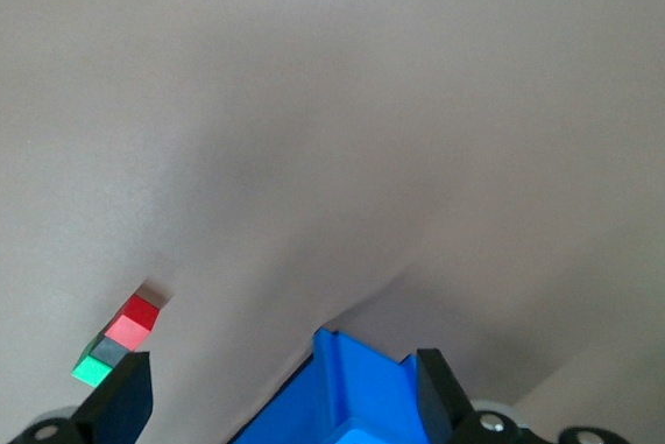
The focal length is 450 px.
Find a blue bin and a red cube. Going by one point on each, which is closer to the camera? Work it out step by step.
Blue bin: pixel (346, 415), depth ≈ 40.4 cm
Red cube: pixel (133, 322), depth ≈ 45.9 cm
Comparison: 40.4 < 45.9
Answer: blue bin
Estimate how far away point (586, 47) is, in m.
0.402
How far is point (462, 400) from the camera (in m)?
0.116
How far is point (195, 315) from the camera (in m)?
0.505
